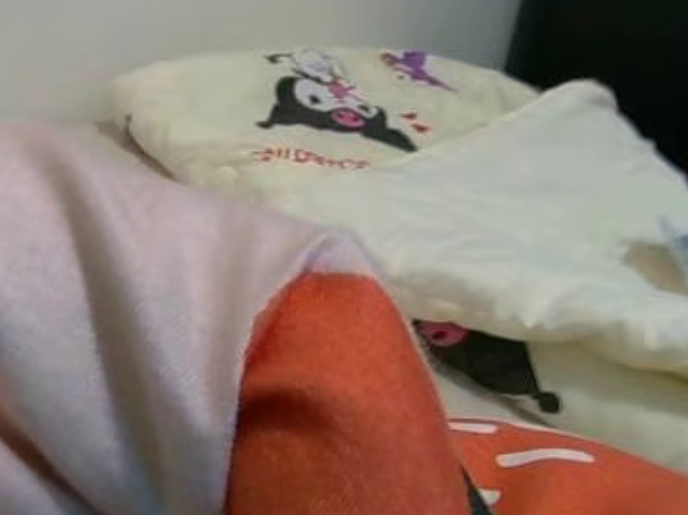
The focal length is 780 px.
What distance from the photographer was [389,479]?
63 millimetres

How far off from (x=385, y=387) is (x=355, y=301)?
1.0 cm

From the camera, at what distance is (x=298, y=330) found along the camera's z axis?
0.069 metres

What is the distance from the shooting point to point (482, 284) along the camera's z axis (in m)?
0.623

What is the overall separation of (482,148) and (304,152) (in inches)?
8.37

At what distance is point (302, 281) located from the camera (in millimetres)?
74

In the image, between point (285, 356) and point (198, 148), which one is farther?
point (198, 148)

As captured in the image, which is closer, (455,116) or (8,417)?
(8,417)

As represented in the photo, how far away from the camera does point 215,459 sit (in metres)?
0.065

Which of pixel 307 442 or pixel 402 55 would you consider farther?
pixel 402 55

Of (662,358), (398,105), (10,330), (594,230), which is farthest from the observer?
(398,105)

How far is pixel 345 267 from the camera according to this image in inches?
3.07

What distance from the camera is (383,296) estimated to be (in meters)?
0.077

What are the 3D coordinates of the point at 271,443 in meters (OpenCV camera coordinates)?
(-0.006, 0.016, 0.064)

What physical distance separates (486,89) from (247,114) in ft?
1.392

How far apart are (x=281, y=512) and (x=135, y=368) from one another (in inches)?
0.67

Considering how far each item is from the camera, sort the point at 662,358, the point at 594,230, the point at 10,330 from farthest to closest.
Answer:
the point at 594,230, the point at 662,358, the point at 10,330

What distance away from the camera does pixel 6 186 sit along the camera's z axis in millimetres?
69

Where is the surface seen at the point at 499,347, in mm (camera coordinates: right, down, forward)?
(124, 72, 630)

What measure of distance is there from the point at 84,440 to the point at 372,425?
2.4 centimetres

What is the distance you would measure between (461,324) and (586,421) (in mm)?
117

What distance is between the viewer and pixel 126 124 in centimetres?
88.3

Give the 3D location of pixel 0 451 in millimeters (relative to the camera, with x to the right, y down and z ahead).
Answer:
(-30, 17, 65)
